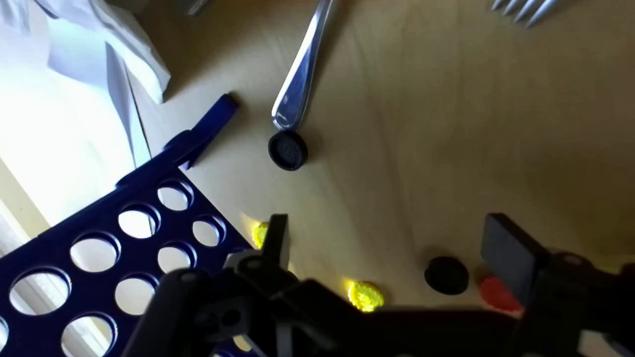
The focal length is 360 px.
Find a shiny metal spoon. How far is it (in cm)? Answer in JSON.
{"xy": [303, 77], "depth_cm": 23.8}
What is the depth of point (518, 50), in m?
0.185
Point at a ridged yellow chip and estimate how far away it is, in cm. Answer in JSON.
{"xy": [365, 296], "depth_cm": 32.1}
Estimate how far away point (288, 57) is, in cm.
24.1
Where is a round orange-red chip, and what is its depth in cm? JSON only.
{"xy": [499, 294], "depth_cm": 25.5}
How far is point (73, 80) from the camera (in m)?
0.344
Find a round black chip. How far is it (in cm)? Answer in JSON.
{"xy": [287, 150], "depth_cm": 27.3}
